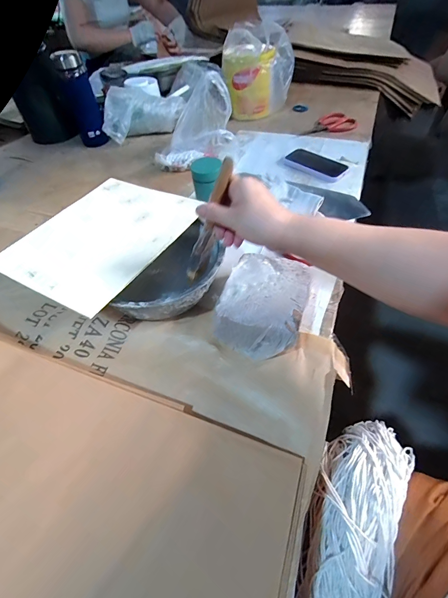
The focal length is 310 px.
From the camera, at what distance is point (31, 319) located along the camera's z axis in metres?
0.496

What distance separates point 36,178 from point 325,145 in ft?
2.540

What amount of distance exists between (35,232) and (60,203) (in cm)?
22.0

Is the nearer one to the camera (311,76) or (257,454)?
(257,454)

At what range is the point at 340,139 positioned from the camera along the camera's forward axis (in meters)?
0.871

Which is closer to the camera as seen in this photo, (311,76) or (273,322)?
(273,322)

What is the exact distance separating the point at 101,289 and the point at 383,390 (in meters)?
1.031

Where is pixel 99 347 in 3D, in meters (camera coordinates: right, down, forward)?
(-0.185, 0.071, 0.462)

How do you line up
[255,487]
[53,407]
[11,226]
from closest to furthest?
[255,487], [53,407], [11,226]

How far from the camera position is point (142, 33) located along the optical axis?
133.5cm

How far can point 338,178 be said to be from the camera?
73.2cm

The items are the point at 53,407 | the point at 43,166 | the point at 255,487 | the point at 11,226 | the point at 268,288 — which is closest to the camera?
the point at 255,487

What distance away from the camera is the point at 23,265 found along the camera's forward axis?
46.5cm

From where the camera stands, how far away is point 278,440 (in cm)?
36.4

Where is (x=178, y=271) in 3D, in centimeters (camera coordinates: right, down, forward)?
(-7.0, -4.3, 48.0)

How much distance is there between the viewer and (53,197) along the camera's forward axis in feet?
2.428

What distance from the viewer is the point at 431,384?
3.344 ft

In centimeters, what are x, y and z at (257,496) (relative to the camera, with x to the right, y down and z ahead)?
(3.4, 20.5, 32.3)

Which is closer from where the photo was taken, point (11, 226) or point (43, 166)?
point (11, 226)

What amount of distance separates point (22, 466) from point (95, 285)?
22.0cm

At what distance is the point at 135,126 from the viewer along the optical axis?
937 mm

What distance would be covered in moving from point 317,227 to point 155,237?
0.258m

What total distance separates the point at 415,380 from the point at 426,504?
77.7 cm
